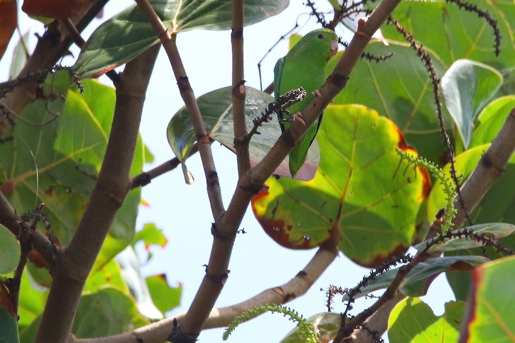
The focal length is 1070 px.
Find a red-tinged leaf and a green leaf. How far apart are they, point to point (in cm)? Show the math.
Red-tinged leaf: at (350, 192), depth ≈ 98.9 cm
Green leaf: at (180, 16), depth ≈ 90.3 cm
Gap across the image ≈ 22.2 cm
Depth gap = 98.9 − 90.3 = 8.6 cm
Total distance = √(gap across the image² + depth gap²) = √(22.2² + 8.6²) = 23.8 cm
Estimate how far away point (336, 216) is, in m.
0.99
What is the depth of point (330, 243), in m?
1.00
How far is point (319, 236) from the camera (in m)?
1.00
